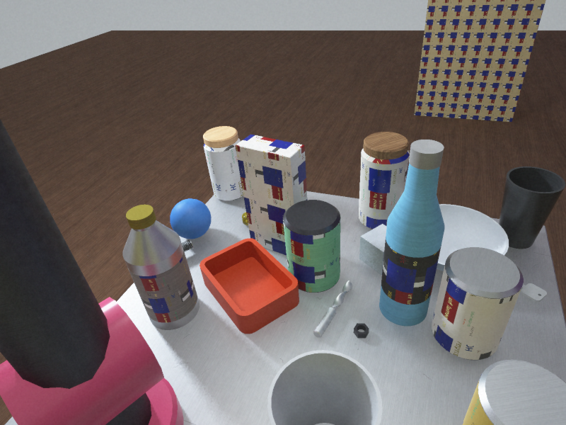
I'd like to know which is nearer the camera: the ball near (190,219) or the nut near (362,327).
Answer:
nut
pixel (26,413) further from lens than the cup near (528,204)
(yes/no)
Answer:
no
At what distance from the camera does pixel (10,232) appear, in cm?
Answer:
22.6
How far is the nut near (362,327) located from pixel (398,188), in cm?
Answer:
21.9
whats closer to the camera pixel (198,391) or pixel (398,188)
Answer:
pixel (198,391)
How much distance separates the camera from pixel (342,354), in cm?
Answer:
34.9
If you measured from the camera, would pixel (296,140) or pixel (360,222) be closer?
Answer:
pixel (360,222)
